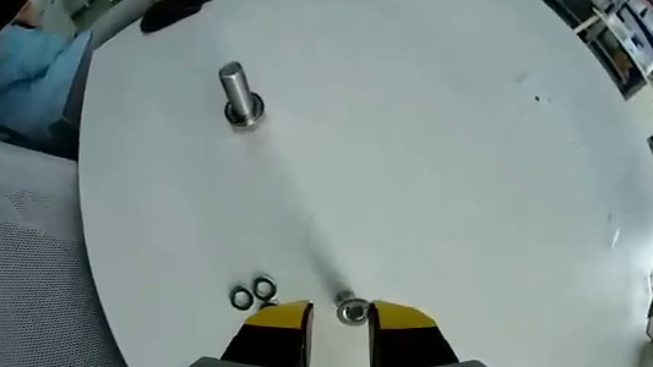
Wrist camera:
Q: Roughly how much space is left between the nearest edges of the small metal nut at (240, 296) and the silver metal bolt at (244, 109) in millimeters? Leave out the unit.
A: 133
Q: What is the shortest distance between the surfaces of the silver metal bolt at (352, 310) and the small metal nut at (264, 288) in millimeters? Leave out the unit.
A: 45
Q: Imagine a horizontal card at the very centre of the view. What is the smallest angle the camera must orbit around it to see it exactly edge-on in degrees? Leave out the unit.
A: 70
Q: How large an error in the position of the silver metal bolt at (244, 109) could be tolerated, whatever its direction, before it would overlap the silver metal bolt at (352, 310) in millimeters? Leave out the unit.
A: 158
